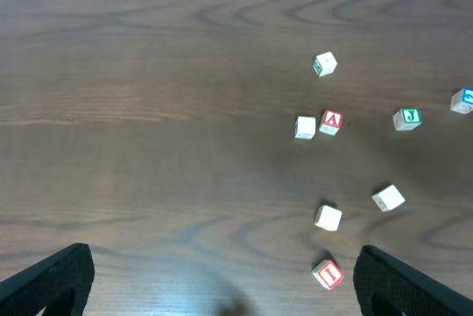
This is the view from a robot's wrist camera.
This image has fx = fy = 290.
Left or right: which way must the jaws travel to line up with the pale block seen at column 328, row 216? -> The answer is right.
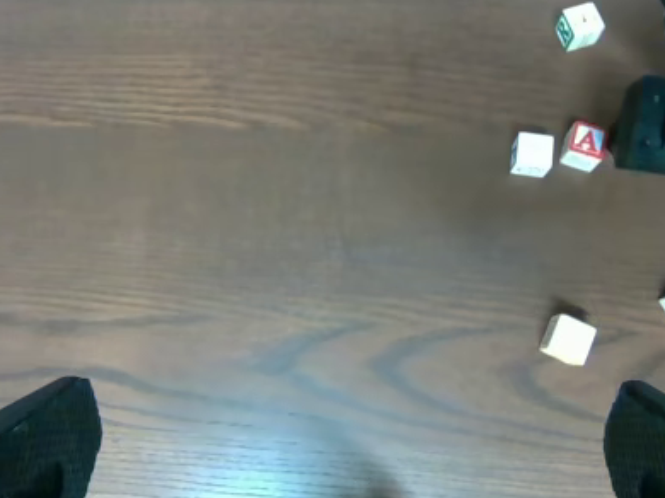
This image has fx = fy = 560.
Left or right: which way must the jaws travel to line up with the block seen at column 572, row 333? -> The answer is right.
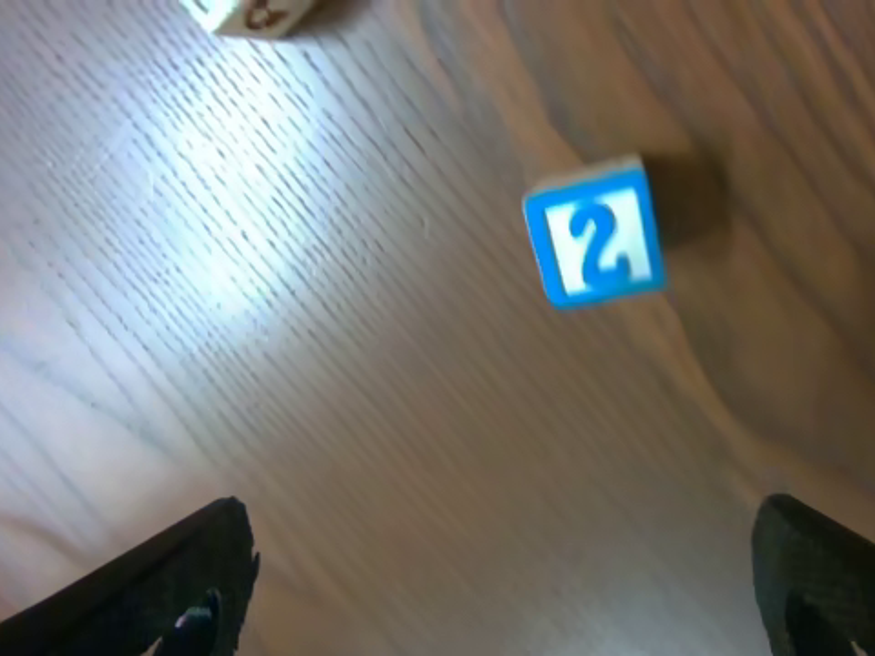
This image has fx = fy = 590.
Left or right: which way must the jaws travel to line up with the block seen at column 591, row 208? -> The answer is right.
